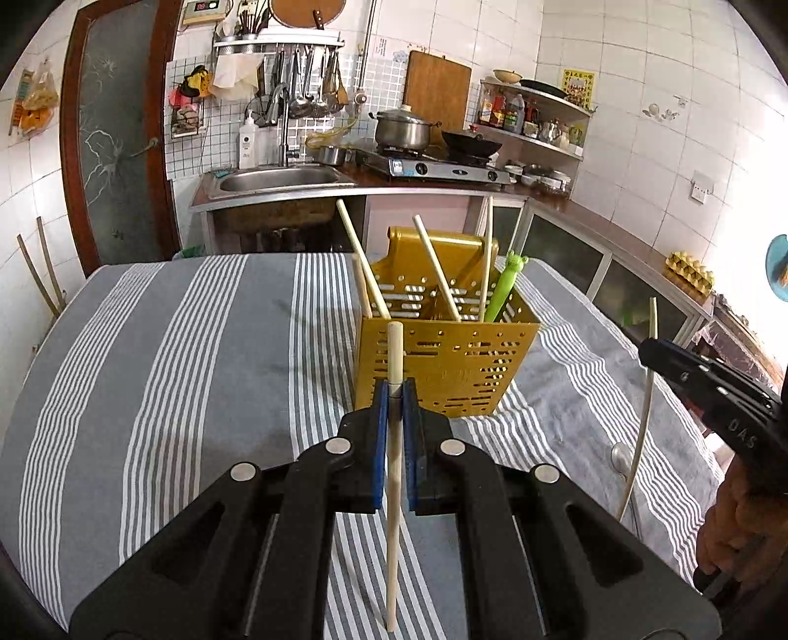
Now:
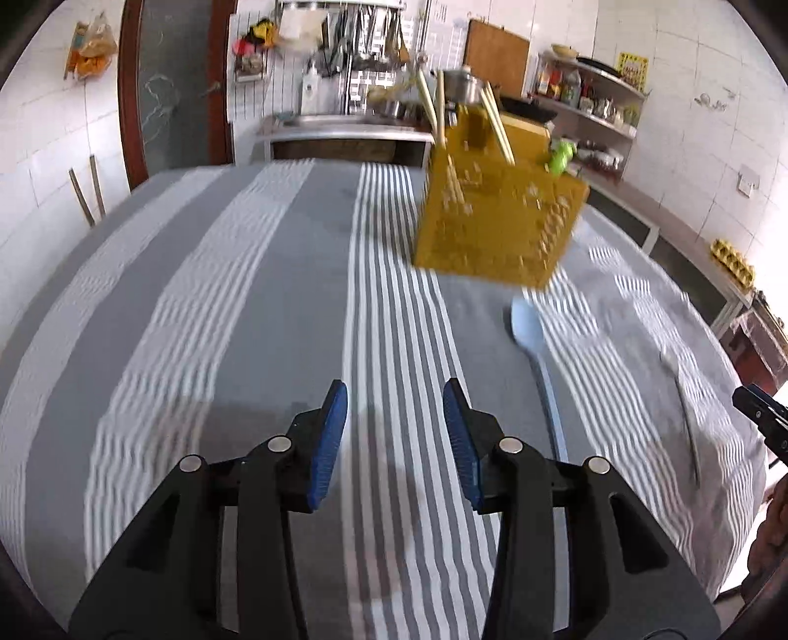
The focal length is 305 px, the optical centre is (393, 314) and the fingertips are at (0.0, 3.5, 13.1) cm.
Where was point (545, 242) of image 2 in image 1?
[487, 381]
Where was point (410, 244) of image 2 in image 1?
[350, 379]
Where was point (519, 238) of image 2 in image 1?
[463, 382]
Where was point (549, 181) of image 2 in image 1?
[493, 331]
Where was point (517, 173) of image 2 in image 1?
[458, 329]
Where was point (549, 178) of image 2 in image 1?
[493, 327]
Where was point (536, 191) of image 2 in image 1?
[479, 344]
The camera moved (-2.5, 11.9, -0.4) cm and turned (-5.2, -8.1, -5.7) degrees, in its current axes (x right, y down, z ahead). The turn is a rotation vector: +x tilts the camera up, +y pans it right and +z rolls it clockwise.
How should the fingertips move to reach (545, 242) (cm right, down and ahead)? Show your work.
Match in image 1: (487, 381)
Lens distortion: too large to triangulate
Depth ≈ 26.7 cm
Right of the camera ≈ 14.9 cm
Down from the camera ≈ -7.0 cm
Offset = (right, down, depth) - fingertips = (14.9, -7.0, 26.7) - (0.0, 3.5, 13.1) = (14.9, -10.5, 13.6) cm
Is that point where the fingertips would close? no
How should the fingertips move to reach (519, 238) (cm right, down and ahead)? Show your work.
Match in image 1: (463, 382)
Lens distortion: too large to triangulate
Depth ≈ 26.7 cm
Right of the camera ≈ 12.0 cm
Down from the camera ≈ -7.3 cm
Offset = (right, down, depth) - fingertips = (12.0, -7.3, 26.7) - (0.0, 3.5, 13.1) = (12.0, -10.8, 13.6) cm
Is that point where the fingertips would close? no
